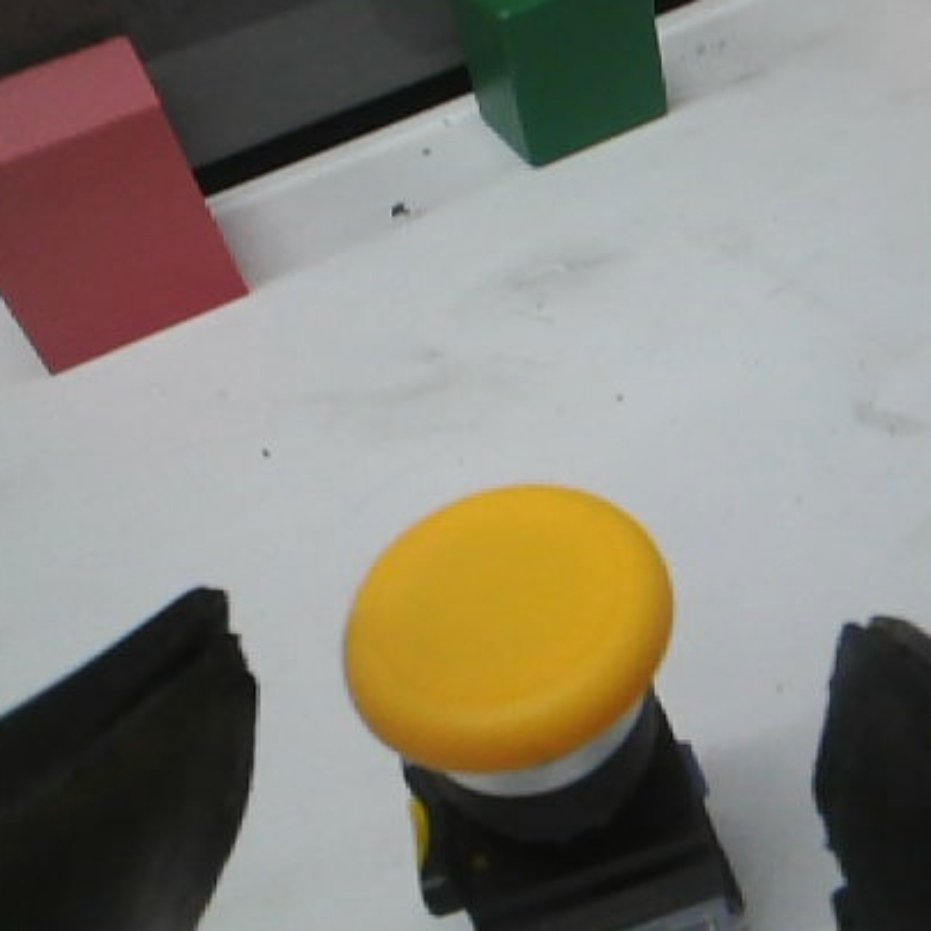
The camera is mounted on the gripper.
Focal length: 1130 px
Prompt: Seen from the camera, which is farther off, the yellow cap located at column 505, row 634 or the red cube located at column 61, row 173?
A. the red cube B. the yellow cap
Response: A

